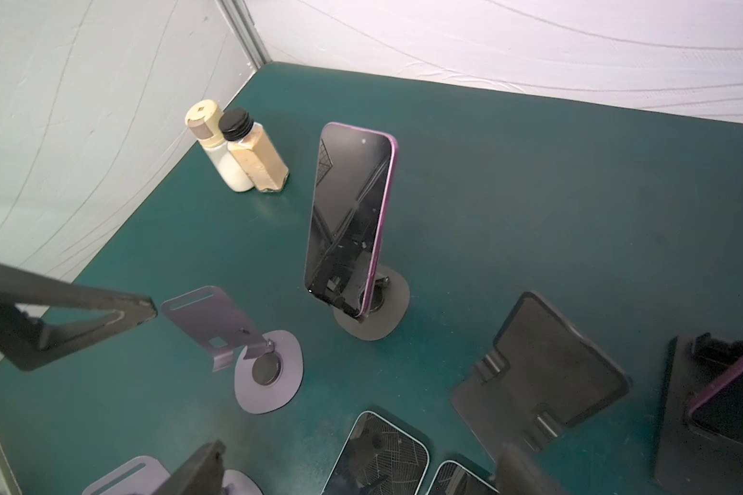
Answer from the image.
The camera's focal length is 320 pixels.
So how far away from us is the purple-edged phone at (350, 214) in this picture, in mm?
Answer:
271 millimetres
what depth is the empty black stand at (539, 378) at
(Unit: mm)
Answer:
215 millimetres
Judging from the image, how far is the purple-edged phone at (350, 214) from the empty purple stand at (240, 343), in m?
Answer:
0.158 metres
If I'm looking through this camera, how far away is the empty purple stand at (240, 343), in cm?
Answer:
31.2 centimetres
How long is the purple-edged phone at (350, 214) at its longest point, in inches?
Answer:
5.7 inches
